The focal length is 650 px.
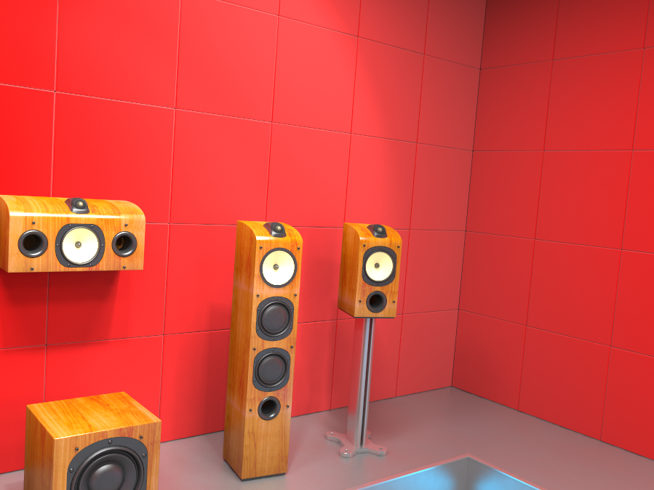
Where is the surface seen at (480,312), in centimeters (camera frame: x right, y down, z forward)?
(94, 42, 398)

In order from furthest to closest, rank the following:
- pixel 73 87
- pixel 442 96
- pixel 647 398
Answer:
pixel 442 96 > pixel 647 398 > pixel 73 87

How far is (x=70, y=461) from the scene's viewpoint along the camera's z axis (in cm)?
205

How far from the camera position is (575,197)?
3.49 meters

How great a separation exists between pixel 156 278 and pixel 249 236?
526mm

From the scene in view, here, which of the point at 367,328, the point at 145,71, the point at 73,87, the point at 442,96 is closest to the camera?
the point at 73,87

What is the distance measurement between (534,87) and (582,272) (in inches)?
42.7

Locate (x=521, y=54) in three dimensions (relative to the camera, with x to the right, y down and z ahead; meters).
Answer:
(1.12, -1.11, 3.76)

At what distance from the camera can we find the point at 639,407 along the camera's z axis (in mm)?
3217

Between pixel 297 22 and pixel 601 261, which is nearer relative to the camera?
pixel 297 22

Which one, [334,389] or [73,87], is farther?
[334,389]

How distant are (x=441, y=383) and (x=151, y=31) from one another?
2683 mm

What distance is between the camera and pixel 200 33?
2.81 metres

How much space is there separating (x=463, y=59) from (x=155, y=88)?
6.52 feet

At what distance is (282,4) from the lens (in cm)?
306

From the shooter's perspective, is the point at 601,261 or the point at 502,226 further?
the point at 502,226

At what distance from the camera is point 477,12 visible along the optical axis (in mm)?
3912

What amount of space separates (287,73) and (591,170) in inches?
65.6

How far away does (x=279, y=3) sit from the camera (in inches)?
120

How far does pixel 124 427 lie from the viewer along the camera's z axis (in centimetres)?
214

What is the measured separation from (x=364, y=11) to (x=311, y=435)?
2.18 meters

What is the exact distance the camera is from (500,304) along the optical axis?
3.87 metres

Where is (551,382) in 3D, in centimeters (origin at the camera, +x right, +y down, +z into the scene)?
(124, 76, 360)
